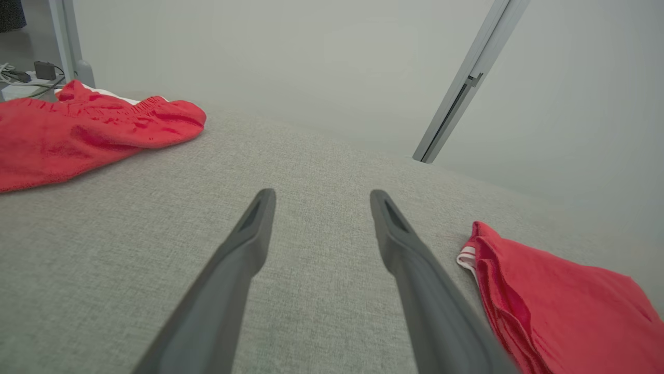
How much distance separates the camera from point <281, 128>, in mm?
It's 390 millimeters away.
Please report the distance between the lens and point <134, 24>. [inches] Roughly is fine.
Its depth is about 24 inches.
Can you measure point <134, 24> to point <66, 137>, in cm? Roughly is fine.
Around 63 centimeters.
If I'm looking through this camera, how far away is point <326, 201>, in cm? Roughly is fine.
Looks like 26 centimeters.
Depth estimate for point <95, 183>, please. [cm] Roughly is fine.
Roughly 20 centimeters.
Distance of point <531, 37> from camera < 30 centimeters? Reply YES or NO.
NO
